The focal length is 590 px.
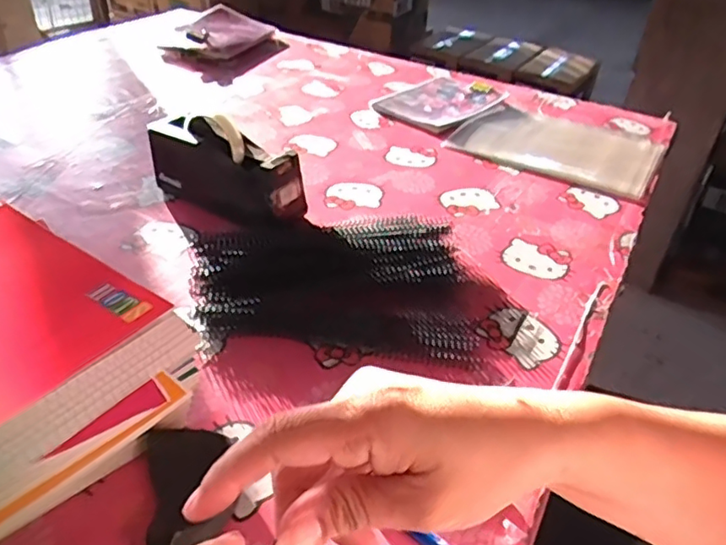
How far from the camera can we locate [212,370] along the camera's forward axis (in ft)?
1.77

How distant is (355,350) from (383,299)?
6.9 centimetres

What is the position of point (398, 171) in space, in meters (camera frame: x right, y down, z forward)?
(0.051, -0.146, 0.852)

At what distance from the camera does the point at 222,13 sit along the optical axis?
1.33 metres

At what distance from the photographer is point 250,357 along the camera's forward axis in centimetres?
55.4

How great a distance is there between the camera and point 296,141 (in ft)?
2.98

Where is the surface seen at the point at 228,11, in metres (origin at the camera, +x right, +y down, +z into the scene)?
(-0.306, -0.593, 1.323)

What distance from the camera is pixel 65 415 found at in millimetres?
338

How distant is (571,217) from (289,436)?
2.188 ft

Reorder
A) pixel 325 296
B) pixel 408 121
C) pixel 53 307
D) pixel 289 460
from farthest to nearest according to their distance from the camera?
pixel 408 121, pixel 325 296, pixel 53 307, pixel 289 460

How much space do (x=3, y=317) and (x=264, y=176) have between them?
0.35 meters

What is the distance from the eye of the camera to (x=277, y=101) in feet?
3.43

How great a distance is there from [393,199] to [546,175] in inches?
10.07

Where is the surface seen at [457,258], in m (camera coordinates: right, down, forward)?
(0.110, -0.016, 0.682)

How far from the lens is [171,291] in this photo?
0.61 metres

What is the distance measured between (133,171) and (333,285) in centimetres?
39.0

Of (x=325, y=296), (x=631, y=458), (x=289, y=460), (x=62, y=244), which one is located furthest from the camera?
(x=325, y=296)

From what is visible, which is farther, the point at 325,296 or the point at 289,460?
the point at 325,296

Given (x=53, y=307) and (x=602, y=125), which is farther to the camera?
(x=602, y=125)

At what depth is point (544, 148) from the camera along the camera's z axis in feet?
3.05

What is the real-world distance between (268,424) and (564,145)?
86.4 cm

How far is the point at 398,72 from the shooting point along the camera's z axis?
1215mm

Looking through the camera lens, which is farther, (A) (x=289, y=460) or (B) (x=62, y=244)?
(B) (x=62, y=244)
